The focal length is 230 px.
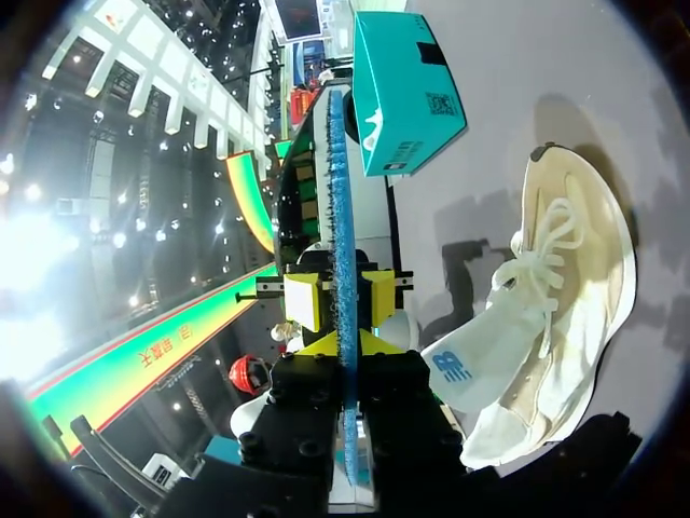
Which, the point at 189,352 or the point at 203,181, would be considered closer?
the point at 189,352

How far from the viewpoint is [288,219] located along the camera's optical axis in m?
2.665

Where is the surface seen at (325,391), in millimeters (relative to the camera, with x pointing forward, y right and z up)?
(65, -8, -48)

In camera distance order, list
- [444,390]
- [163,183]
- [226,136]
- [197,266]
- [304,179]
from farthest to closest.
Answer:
[226,136] → [197,266] → [163,183] → [304,179] → [444,390]

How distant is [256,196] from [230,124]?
2878 millimetres

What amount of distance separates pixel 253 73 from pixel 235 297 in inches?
305.89

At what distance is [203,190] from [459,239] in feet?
21.754

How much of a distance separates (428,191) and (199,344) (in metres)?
6.247

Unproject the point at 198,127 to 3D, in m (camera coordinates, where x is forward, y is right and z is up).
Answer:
(4.772, -4.283, 3.410)

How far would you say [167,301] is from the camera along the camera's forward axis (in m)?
3.869

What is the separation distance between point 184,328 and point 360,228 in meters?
4.880

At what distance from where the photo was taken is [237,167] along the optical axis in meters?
5.979

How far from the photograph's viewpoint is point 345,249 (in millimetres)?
80

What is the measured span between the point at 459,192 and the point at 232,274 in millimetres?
7097

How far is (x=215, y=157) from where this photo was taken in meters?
5.595

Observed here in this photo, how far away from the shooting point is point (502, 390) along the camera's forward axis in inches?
3.87

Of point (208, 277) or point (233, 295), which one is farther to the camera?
point (233, 295)

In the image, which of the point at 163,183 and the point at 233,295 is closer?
the point at 163,183

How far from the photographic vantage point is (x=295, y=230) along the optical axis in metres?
2.698

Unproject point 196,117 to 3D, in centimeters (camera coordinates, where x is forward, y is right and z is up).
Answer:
(466.5, -440.5, 376.8)

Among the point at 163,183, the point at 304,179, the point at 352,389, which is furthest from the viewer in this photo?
the point at 163,183

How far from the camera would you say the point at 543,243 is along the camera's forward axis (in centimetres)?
10.3

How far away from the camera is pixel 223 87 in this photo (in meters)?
5.355
